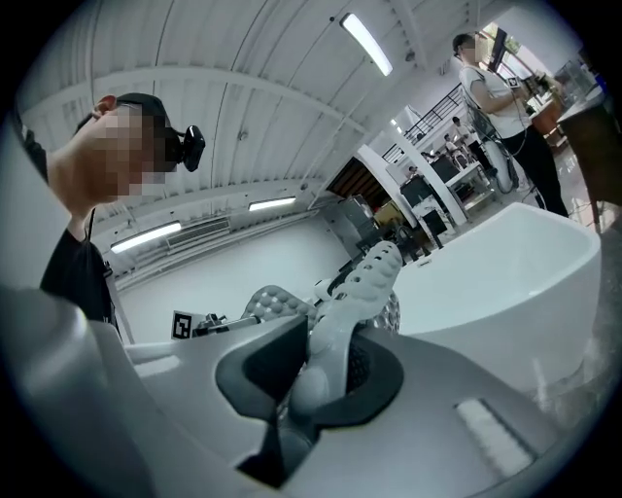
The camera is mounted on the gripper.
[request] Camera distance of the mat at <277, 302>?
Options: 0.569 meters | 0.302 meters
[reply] 0.302 meters
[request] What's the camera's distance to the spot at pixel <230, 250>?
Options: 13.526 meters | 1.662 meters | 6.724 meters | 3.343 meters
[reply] 3.343 meters
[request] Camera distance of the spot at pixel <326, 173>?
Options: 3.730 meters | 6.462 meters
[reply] 3.730 meters
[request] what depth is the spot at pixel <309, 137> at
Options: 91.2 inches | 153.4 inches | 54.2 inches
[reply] 91.2 inches
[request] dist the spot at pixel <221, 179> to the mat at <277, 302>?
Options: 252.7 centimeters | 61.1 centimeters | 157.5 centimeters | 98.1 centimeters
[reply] 252.7 centimeters
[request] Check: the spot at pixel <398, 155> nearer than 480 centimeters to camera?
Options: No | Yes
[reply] No
